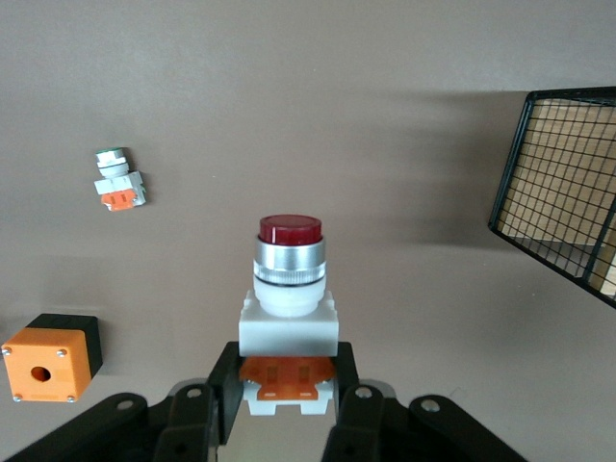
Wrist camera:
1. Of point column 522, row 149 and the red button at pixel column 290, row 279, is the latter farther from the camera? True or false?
False.
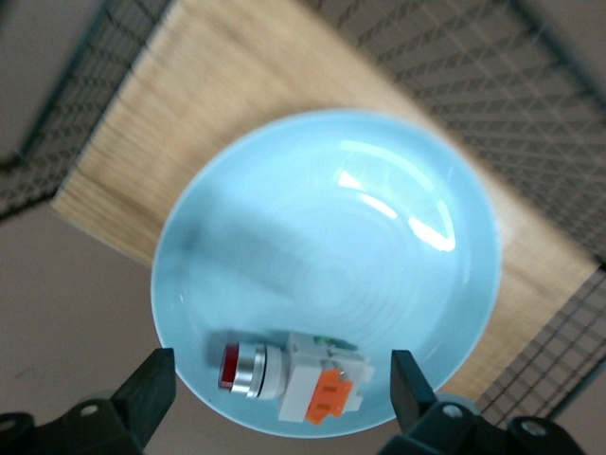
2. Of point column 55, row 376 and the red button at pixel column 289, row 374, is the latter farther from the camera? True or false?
False.
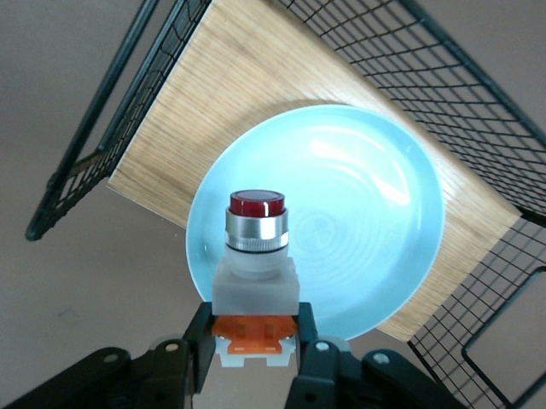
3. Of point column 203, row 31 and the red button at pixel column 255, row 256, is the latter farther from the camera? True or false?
False.
